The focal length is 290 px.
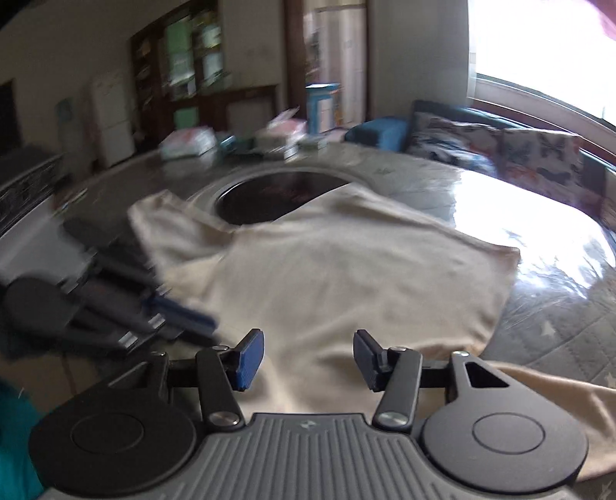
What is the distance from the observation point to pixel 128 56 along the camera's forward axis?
9.802 ft

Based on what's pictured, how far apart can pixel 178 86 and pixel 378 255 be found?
4.952 metres

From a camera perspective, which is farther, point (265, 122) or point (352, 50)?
point (352, 50)

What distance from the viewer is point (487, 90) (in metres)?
1.822

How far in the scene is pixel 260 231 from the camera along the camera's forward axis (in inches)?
13.25

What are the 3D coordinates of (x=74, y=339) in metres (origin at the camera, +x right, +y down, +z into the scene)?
(-0.130, 0.041, 0.116)

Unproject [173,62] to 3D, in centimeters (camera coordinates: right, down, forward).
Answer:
(-213.8, -323.4, 329.3)

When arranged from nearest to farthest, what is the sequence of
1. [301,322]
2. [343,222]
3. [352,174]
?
[301,322] < [343,222] < [352,174]

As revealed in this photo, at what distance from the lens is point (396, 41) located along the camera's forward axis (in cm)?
158.7

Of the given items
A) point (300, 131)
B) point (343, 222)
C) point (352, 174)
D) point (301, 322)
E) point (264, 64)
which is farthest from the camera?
point (264, 64)

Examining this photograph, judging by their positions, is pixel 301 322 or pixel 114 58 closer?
pixel 301 322

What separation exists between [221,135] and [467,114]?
66.04 inches

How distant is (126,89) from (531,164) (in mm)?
5286

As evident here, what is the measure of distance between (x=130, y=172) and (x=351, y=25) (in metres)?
4.500

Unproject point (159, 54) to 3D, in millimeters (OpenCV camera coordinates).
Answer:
(-2228, -3184, 2950)

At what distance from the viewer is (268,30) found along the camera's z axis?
1997mm

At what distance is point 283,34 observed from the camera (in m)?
1.961

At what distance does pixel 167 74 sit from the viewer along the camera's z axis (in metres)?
3.300

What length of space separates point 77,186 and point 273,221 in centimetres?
423.0

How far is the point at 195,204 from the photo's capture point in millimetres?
437

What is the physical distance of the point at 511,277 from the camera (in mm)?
273

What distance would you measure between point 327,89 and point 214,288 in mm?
3598
